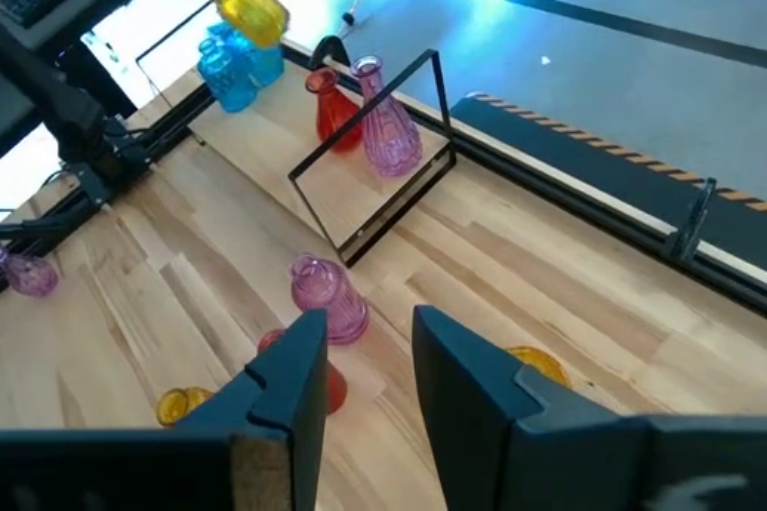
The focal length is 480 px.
From the hand's current position, the ribbed pink vase at [323, 291] is to the left.
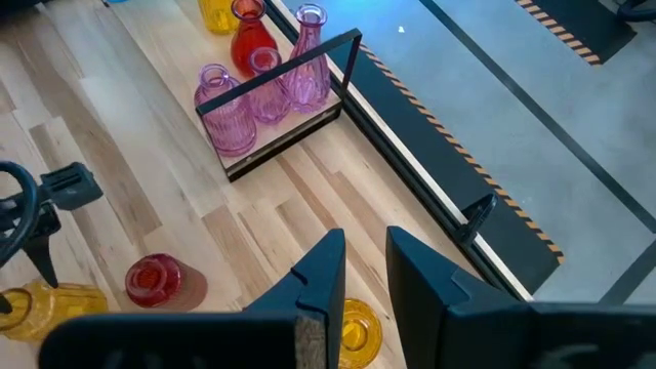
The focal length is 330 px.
From the hand's current position, the yellow vase at [46, 305] is to the left.
